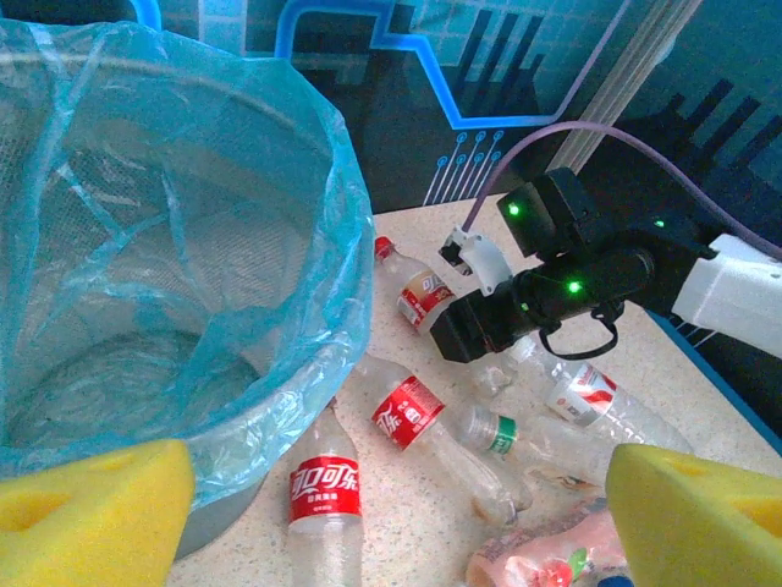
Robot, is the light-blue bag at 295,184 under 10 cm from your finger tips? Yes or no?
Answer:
No.
